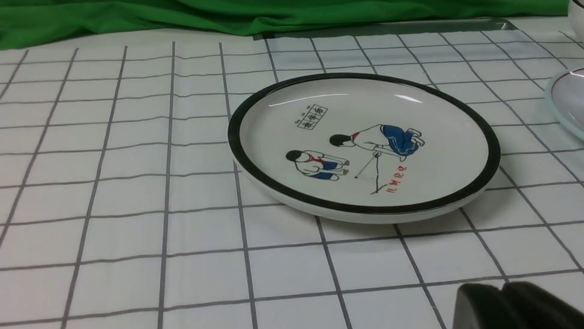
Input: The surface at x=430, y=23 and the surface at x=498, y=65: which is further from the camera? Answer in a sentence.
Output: My answer is the surface at x=430, y=23.
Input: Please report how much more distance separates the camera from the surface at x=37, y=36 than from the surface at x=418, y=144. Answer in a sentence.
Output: It's 5 in deeper.
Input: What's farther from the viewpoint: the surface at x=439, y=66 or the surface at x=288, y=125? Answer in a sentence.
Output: The surface at x=439, y=66 is deeper.
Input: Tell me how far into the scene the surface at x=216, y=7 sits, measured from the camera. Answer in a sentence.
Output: That's 23 in.
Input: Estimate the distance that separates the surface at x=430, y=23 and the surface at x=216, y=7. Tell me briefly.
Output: Approximately 9 in.
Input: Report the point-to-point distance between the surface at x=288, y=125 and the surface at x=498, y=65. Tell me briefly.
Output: Roughly 10 in.
